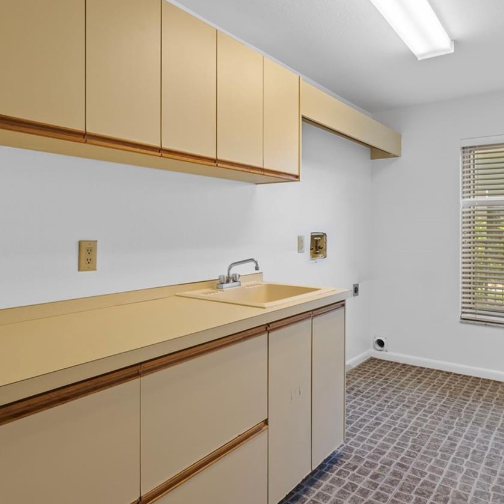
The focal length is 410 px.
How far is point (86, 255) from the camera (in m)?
1.811
